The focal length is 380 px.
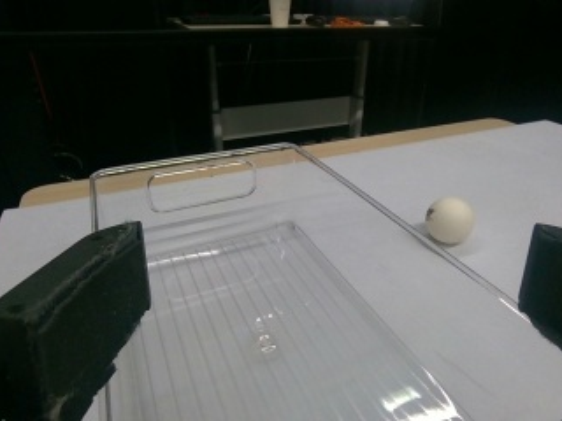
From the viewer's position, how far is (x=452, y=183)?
44.3 cm

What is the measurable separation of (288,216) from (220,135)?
1.425m

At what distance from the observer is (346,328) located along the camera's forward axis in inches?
10.00

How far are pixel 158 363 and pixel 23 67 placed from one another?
1144 millimetres

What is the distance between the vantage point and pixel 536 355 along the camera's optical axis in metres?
0.233

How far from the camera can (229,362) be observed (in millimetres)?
234

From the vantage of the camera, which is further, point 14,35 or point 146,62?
point 146,62

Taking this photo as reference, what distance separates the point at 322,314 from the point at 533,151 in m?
0.449

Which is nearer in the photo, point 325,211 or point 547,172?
point 325,211

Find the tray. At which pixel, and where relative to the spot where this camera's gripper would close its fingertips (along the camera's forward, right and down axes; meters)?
[280,290], offset (0.174, -0.016, 0.053)

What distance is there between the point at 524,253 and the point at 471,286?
3.08 inches

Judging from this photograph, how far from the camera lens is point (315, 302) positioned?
10.86 inches

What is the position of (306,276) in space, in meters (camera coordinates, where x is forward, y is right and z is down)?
(0.301, 0.021, 0.052)

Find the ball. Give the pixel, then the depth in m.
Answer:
[450,218], 0.313 m

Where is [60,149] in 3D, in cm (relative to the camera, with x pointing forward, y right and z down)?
(149.7, -84.2, -23.2)

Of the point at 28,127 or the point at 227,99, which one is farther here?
the point at 227,99

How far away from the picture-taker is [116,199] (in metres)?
0.419

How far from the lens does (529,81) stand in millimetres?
792

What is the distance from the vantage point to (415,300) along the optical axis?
10.94 inches
